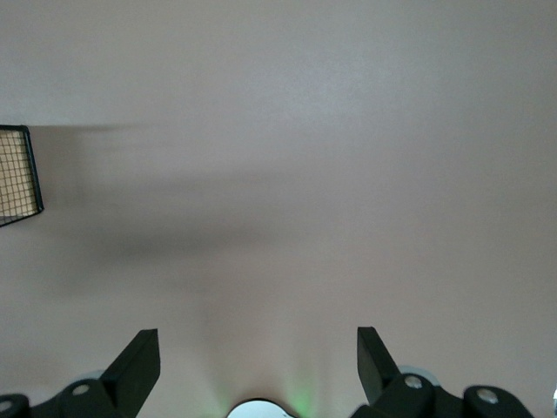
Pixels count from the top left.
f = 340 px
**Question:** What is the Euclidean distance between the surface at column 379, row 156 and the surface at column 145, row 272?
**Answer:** about 50.2 cm

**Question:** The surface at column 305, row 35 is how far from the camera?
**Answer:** about 56.5 cm

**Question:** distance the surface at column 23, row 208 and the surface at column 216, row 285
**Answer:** about 37.2 cm

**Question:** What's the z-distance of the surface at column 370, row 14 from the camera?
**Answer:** about 55.9 cm

